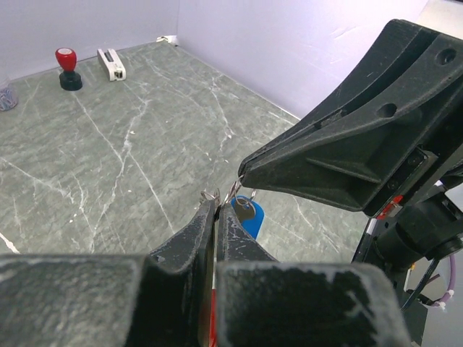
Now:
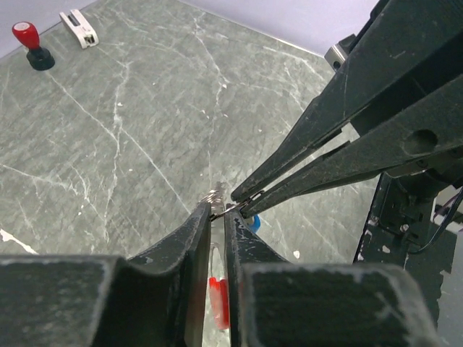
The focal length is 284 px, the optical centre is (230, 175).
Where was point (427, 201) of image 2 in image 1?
[401, 271]
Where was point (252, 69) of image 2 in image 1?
[256, 127]
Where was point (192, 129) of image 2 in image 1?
[194, 166]
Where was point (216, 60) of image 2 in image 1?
[226, 114]
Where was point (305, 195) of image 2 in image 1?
[290, 244]
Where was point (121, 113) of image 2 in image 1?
[132, 140]
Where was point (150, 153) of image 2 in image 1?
[151, 180]
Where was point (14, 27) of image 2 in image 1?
[58, 51]
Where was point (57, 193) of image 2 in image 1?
[54, 198]
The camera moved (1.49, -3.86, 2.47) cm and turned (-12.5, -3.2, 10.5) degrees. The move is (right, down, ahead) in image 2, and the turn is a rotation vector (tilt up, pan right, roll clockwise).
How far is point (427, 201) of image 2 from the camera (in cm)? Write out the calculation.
Match in image 1: (401, 271)
Lens distortion: small
With the camera's turn undone = (401, 271) rotated by (12.5, 3.2, -10.5) degrees = (426, 175)
Parallax in y = 175 − 201 = -26 px
Pixels from centre = 175 − 175 = 0 px
Depth = (focal length × move down − pixels from centre × move ahead) / parallax = (284 × (-3.86) − 0 × 2.47) / (-26) = (-1096.24 − 0) / (-26) = -1096.24 / (-26) = 42.2 cm
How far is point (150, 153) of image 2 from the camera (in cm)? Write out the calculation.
Match in image 1: (151, 180)
Lens distortion: small
With the camera's turn undone = (151, 180) rotated by (12.5, 3.2, -10.5) degrees = (163, 131)
Parallax in y = 131 − 153 = -22 px
Pixels from centre = 131 − 175 = -44 px
Depth = (focal length × move down − pixels from centre × move ahead) / parallax = (284 × (-3.86) − (-44) × 2.47) / (-22) = (-1096.24 − (-108.68)) / (-22) = -987.56 / (-22) = 44.9 cm
